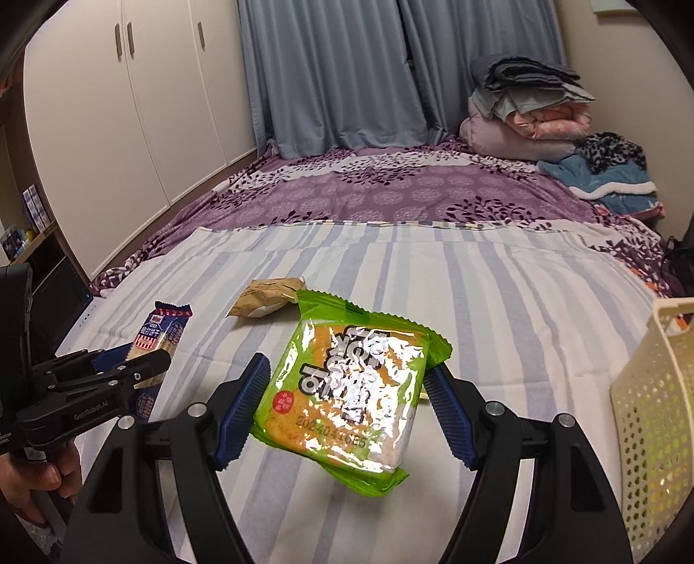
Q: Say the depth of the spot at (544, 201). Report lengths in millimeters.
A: 648mm
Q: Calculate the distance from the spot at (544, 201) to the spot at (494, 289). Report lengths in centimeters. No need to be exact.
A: 62cm
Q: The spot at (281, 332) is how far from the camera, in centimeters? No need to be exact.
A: 31cm
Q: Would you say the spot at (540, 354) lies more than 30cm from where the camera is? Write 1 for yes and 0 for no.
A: 0
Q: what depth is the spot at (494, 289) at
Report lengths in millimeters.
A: 310mm
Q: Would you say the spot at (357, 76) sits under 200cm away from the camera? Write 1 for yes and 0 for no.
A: 1
